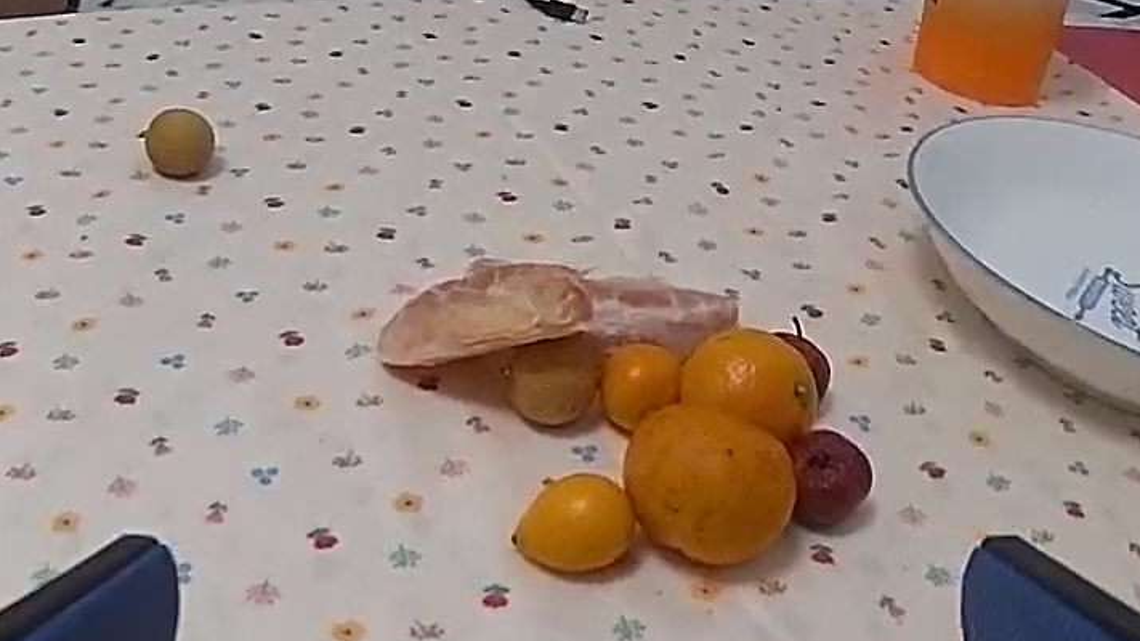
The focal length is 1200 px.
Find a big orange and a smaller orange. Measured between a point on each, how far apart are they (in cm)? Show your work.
Big orange: pixel (752, 375), depth ≈ 31.6 cm
Smaller orange: pixel (646, 367), depth ≈ 33.6 cm
Difference across the image ≈ 2.7 cm
Depth difference = 33.6 - 31.6 = 2.0 cm
Total distance = √(difference across the image² + depth difference²) = √(2.7² + 2.0²) = 3.4 cm
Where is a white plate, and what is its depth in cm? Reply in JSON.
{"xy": [1127, 258], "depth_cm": 47.1}
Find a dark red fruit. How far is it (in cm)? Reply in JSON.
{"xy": [832, 476], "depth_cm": 30.9}
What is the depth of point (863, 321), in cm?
41.2
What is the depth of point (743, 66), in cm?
62.0
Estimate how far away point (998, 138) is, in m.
0.490
